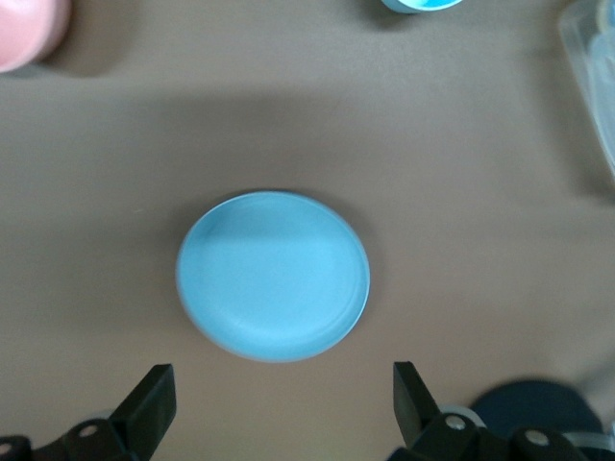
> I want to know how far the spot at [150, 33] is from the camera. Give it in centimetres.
About 32.6 centimetres.
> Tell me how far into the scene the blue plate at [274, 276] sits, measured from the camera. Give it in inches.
About 16.1 inches.
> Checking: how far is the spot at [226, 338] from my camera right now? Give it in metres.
About 0.427 metres.
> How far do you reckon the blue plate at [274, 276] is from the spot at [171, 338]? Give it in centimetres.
About 15.9 centimetres.
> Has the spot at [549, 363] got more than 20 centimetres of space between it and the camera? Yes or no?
Yes.
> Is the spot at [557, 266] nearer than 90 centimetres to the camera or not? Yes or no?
Yes.
